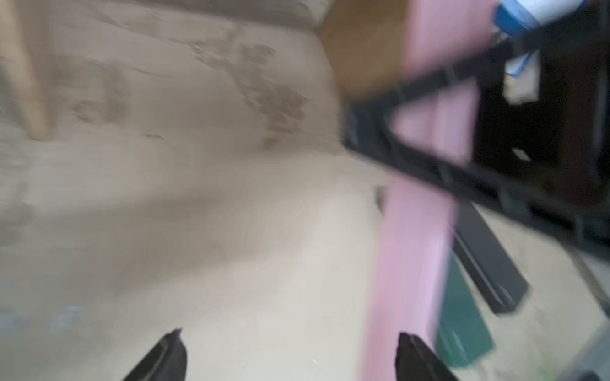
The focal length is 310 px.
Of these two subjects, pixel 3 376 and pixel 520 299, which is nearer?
pixel 3 376

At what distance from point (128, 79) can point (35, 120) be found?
110 mm

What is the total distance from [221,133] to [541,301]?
52.5 cm

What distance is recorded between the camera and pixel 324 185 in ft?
1.254

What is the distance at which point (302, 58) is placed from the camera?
475mm

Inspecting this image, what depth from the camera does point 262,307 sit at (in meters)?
0.286

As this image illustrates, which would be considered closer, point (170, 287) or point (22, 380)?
point (22, 380)

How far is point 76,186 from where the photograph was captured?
0.253 metres

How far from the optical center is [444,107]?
10.9cm

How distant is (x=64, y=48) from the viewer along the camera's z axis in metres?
0.298

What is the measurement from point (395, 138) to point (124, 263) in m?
0.239

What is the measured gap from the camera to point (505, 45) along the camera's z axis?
0.092 m

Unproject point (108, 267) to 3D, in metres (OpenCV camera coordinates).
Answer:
(-0.157, 0.057, 0.242)

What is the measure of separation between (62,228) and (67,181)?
4.0 centimetres

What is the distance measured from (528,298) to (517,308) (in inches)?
3.04

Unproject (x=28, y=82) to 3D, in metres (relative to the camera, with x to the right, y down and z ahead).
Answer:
(-0.187, -0.069, 0.196)

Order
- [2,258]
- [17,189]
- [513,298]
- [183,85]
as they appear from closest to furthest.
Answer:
[2,258] < [17,189] < [183,85] < [513,298]

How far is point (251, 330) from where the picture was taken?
0.273m

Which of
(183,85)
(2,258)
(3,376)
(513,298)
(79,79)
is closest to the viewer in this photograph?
(3,376)

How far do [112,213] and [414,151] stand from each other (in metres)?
0.256

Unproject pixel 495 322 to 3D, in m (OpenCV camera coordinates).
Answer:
(0.249, 0.161, 0.422)

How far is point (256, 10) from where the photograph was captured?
1.558 feet
